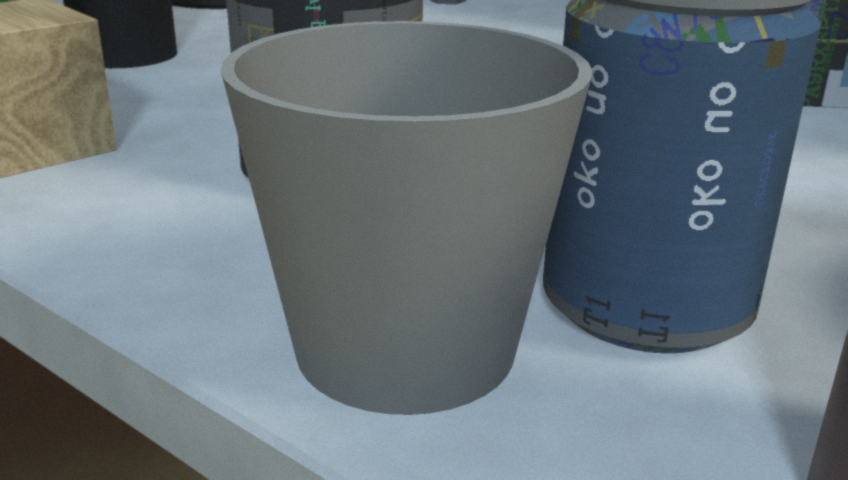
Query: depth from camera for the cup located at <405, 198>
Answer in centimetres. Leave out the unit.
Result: 18.1
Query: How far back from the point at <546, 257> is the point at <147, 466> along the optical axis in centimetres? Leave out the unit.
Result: 86.1
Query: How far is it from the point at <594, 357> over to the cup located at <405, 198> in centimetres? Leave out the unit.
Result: 9.0
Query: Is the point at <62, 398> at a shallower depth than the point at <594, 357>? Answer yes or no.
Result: No
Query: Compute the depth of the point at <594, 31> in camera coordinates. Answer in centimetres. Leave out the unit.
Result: 21.4
